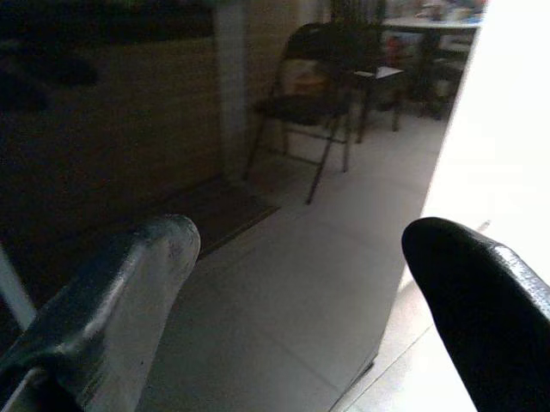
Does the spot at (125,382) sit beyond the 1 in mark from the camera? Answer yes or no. yes
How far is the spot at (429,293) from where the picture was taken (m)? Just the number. 0.090
